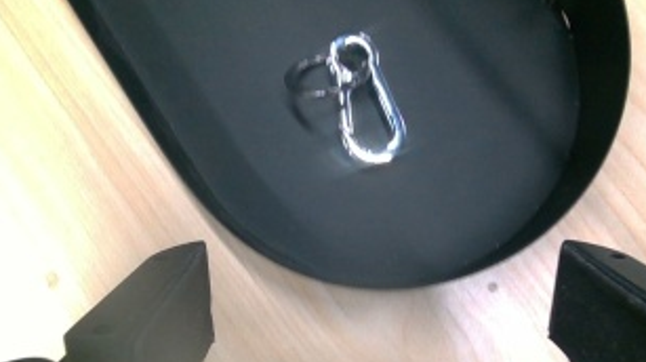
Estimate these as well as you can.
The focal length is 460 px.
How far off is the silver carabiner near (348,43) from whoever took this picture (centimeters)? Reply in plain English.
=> From where the picture was taken, the silver carabiner near (348,43) is about 17 centimeters away.
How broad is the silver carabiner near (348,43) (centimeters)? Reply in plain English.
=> The silver carabiner near (348,43) measures 2 centimeters across.
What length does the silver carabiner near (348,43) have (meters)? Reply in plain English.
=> In real life, the silver carabiner near (348,43) is about 0.05 meters long.
